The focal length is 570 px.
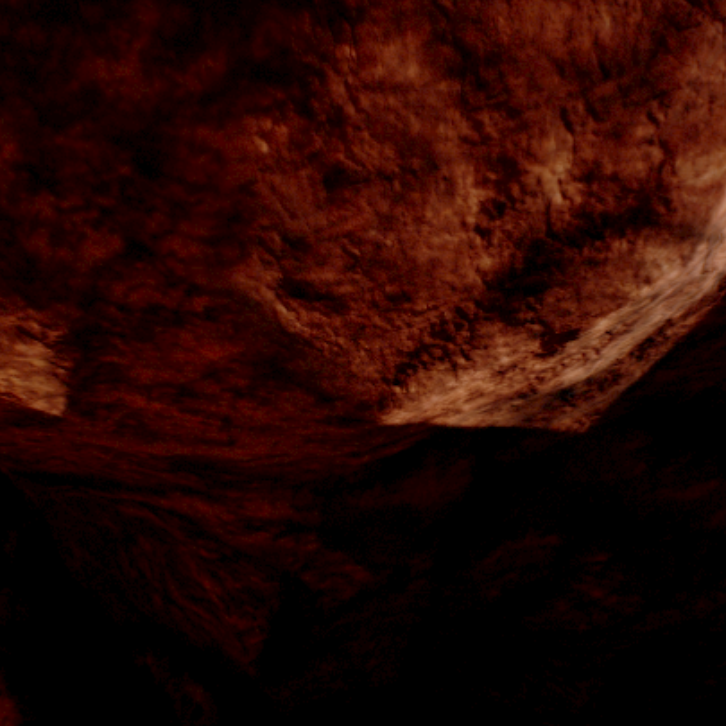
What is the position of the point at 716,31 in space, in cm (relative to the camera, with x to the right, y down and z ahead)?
(115, -108, 184)

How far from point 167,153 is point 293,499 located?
8.40 ft

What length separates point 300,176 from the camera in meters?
2.02

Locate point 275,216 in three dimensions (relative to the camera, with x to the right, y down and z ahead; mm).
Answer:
(-324, -542, 2103)

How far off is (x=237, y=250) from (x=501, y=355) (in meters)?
1.32

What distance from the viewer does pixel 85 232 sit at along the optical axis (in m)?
2.27

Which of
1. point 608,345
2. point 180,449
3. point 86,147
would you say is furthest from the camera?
point 180,449

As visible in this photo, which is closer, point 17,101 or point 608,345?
point 17,101

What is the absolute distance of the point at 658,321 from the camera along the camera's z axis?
9.96ft

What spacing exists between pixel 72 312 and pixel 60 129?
0.80 m

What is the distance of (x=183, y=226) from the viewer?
7.14 feet

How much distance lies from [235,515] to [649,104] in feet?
11.3

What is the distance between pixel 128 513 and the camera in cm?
488

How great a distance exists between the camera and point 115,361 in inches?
109

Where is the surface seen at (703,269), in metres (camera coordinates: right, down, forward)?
(1.57, -0.43, 2.63)

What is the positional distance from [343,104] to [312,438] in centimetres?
182

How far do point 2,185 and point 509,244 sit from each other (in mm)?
1951

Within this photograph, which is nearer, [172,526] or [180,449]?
[180,449]

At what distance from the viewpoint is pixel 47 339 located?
8.41 feet

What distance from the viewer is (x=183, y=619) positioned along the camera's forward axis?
5352 millimetres

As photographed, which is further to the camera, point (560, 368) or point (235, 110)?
point (560, 368)

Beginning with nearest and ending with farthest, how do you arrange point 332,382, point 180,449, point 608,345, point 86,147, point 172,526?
point 86,147
point 332,382
point 608,345
point 180,449
point 172,526

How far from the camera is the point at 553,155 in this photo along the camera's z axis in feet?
6.69
